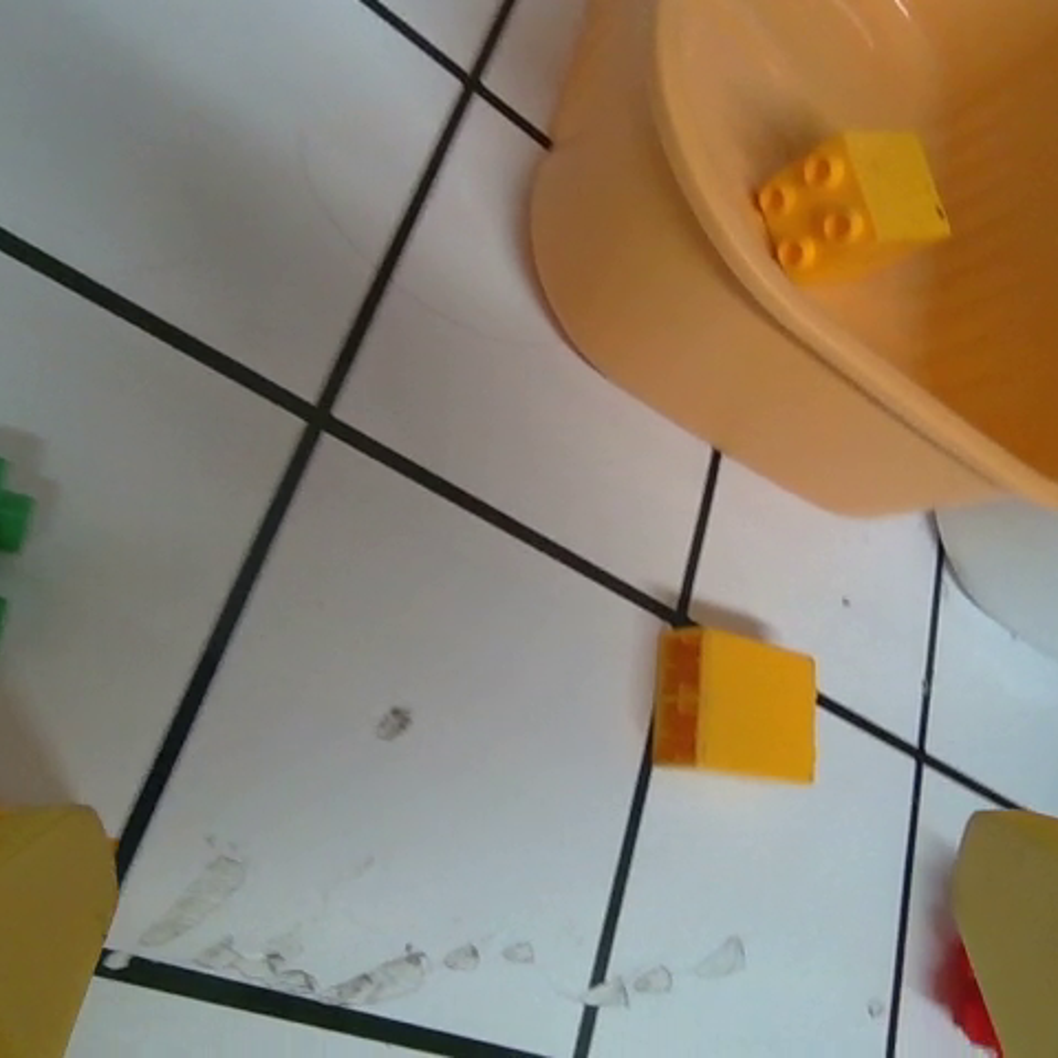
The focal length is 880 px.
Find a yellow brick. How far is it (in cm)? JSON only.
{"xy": [735, 706], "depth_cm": 19.7}
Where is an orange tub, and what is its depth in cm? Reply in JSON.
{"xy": [702, 331], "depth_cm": 17.6}
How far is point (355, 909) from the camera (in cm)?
15.7
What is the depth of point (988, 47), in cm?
30.7
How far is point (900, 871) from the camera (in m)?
0.240
